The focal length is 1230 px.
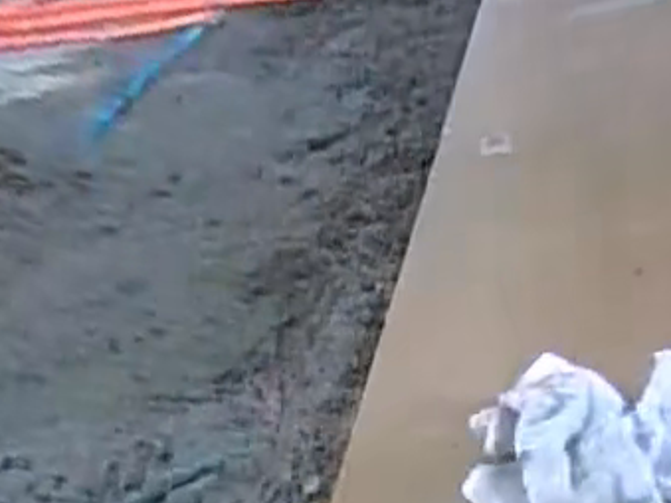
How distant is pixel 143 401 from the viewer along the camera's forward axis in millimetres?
1203

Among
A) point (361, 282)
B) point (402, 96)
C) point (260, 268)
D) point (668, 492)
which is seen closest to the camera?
point (668, 492)

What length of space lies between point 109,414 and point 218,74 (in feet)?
4.205

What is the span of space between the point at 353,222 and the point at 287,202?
0.636ft

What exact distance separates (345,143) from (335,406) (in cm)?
74.0

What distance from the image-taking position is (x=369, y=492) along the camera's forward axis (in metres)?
0.896

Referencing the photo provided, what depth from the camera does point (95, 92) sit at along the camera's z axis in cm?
228.3

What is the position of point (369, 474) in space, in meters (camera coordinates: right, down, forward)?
(0.024, 0.164, 0.895)

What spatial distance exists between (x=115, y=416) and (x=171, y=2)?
1525 mm

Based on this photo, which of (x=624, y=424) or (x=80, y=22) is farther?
(x=80, y=22)

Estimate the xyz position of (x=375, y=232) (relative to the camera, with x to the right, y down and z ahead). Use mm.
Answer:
(43, -20, 1316)

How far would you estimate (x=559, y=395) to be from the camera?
76.9 centimetres

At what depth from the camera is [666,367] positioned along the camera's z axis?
2.728ft

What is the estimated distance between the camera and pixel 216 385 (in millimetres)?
1184

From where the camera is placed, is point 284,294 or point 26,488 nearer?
point 26,488

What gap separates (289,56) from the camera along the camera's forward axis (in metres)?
2.365

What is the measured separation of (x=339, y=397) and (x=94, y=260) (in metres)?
0.640

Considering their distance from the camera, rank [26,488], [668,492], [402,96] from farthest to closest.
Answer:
[402,96] > [26,488] > [668,492]

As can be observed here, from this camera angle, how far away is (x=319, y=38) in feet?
7.501

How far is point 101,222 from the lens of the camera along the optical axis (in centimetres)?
158.9

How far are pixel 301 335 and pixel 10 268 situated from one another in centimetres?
52.8

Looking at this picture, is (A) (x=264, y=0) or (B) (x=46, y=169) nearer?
(B) (x=46, y=169)

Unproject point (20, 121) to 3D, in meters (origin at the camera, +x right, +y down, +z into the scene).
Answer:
(-0.610, -0.250, 2.498)
